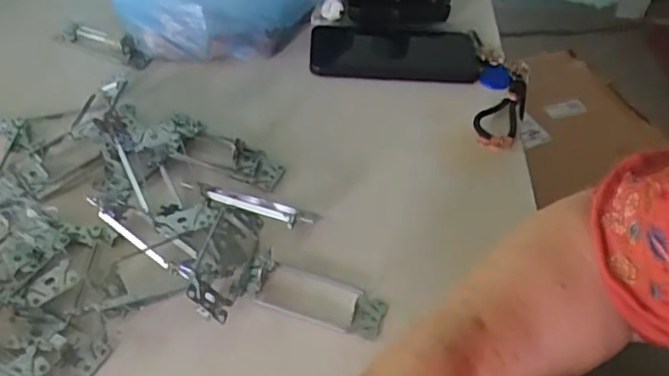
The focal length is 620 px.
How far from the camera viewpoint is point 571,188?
123.1 centimetres

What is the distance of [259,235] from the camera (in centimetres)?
45.6

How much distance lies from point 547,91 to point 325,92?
63.0 centimetres

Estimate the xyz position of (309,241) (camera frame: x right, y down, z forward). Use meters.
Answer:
(-0.018, 0.040, 0.456)

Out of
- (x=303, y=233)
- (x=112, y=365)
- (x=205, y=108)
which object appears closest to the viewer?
(x=112, y=365)

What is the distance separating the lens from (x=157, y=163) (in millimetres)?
490

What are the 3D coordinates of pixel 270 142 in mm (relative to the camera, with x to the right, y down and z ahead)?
(-55, -39, 521)

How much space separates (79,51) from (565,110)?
80.8 centimetres

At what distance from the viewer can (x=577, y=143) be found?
114.2 centimetres

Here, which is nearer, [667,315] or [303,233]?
[667,315]

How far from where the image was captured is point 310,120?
556 mm

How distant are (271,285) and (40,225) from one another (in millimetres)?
165

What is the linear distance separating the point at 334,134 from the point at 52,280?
262mm

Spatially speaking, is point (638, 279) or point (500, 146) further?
point (500, 146)

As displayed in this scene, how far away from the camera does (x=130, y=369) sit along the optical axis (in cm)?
38.3

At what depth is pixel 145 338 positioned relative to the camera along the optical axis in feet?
1.305

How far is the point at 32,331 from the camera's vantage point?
1.282 feet

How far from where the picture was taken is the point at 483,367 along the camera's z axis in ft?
1.045

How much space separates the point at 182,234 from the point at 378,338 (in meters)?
0.154

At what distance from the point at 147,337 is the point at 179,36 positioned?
0.295m

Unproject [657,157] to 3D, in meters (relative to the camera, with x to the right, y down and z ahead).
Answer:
(0.200, -0.019, 0.379)

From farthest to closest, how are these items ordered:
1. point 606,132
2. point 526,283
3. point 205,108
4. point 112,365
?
point 606,132 → point 205,108 → point 112,365 → point 526,283
